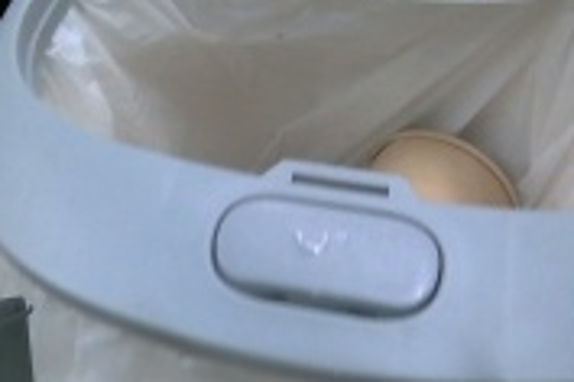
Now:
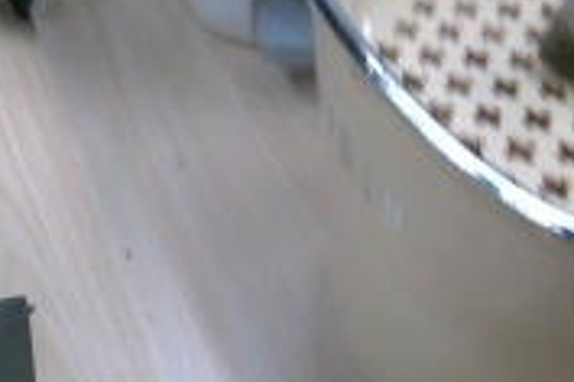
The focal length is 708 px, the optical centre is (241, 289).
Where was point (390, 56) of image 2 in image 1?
out of view
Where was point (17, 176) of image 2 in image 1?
out of view
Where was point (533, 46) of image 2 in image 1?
out of view
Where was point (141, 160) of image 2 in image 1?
out of view
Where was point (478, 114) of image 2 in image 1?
out of view
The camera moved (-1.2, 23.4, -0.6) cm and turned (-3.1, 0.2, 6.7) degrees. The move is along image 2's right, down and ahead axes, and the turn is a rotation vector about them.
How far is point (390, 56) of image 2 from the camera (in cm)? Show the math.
In image 1: out of view, so can't triangulate
Estimated depth ≈ 18.5 cm
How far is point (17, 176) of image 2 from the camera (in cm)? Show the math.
In image 1: out of view, so can't triangulate
Estimated depth ≈ 31.2 cm
